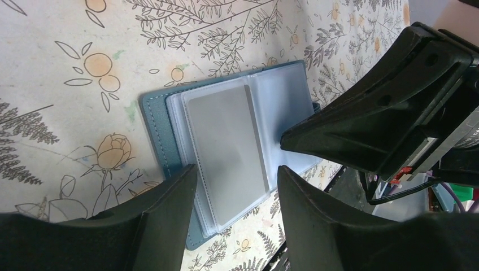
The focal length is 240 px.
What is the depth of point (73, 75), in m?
0.112
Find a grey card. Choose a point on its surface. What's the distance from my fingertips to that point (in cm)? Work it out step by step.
Where the fingertips would meet: at (237, 168), depth: about 14.9 cm
Grey card: at (225, 136), depth: about 16.2 cm
Forward = object depth - fingertip depth = 16.2 - 14.9 = 1.3 cm
Right of the fingertips: about -0.8 cm
Down from the fingertips: about -1.9 cm
Total distance = sqrt(forward^2 + right^2 + down^2) = sqrt(1.3^2 + (-0.8)^2 + (-1.9)^2) = 2.4 cm
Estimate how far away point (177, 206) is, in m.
0.106
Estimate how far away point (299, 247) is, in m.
0.094
